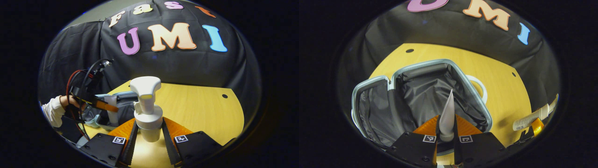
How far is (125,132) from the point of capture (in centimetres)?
8.3

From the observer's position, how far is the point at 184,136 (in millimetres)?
60

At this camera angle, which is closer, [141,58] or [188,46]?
[188,46]

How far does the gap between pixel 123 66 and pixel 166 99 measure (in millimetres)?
620

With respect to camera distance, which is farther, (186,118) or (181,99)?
(181,99)

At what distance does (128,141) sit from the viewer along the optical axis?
6.4 cm

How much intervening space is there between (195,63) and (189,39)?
0.725 ft

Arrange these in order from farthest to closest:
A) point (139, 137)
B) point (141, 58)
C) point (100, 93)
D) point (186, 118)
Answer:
point (100, 93)
point (141, 58)
point (186, 118)
point (139, 137)

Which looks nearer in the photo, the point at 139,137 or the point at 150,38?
the point at 139,137

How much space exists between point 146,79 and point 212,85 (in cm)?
67.2

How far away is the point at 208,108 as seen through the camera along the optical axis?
313 millimetres

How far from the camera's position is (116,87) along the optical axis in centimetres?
104.2

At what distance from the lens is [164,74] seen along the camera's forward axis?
25.35 inches

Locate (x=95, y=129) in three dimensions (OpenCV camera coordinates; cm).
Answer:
(-30.1, 27.2, 26.4)

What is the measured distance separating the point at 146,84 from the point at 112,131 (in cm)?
9.2

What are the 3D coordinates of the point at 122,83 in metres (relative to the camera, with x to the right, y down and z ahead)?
(-0.351, -0.042, 0.943)

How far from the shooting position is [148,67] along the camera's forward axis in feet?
2.187

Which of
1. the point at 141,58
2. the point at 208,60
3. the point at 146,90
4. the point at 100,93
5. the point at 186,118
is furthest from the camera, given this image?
the point at 100,93

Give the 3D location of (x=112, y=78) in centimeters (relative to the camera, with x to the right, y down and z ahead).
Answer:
(-53.7, -12.6, 98.3)

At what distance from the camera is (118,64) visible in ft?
2.646

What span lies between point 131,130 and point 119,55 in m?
0.846

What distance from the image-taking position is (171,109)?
0.386m

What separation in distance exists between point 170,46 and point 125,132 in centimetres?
61.7
